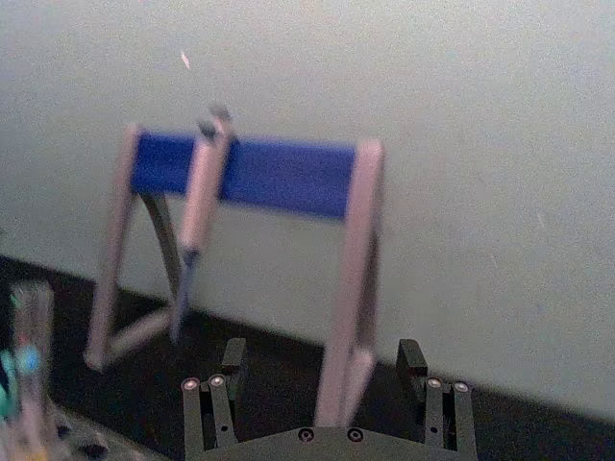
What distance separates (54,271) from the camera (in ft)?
2.25

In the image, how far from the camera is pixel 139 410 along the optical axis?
1.231ft

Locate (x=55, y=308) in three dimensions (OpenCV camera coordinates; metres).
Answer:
(-0.370, 0.116, 0.555)

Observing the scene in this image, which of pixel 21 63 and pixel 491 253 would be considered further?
pixel 21 63

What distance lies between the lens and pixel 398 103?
0.41 metres

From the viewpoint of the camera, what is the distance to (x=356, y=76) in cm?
42.4

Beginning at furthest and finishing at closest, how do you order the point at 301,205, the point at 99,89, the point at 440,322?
the point at 99,89 > the point at 440,322 > the point at 301,205

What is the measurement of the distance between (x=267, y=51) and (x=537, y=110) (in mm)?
304

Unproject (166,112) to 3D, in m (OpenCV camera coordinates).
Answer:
(-0.195, -0.166, 0.531)

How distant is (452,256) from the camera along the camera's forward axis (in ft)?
1.41

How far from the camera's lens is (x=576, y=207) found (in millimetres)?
378

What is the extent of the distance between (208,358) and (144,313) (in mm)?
161

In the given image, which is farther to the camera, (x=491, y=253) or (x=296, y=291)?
(x=296, y=291)

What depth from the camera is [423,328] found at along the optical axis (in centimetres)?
46.1

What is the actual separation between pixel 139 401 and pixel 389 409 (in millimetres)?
260

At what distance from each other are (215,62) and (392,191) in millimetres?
279

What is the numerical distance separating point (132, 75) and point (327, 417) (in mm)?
514

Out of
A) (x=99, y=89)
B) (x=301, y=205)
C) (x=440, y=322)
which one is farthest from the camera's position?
(x=99, y=89)

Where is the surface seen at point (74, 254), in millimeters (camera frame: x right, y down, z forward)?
(-413, 43, 672)

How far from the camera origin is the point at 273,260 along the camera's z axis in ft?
1.71

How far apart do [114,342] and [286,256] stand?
0.24 metres

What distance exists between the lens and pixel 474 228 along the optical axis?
0.42 meters
